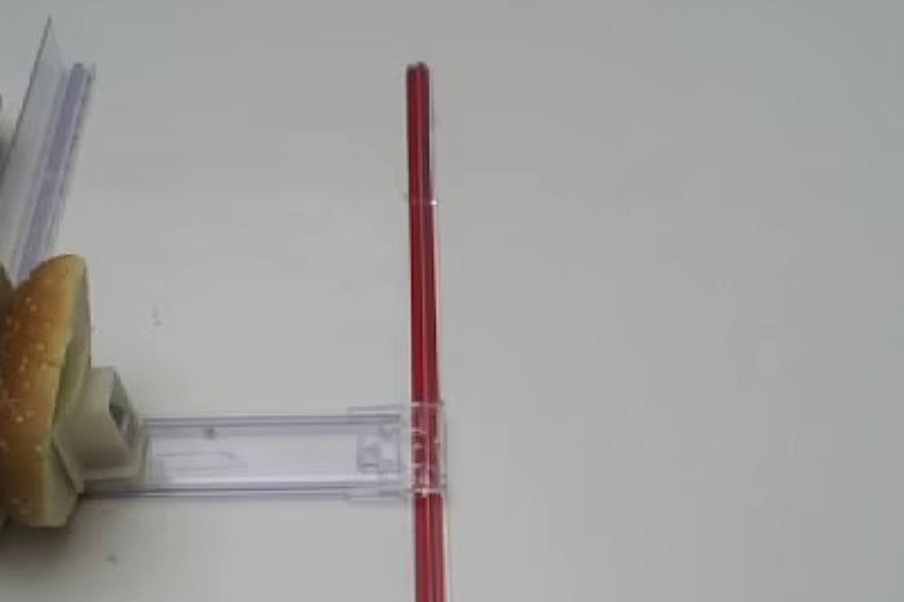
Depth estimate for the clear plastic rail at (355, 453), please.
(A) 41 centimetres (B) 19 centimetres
A
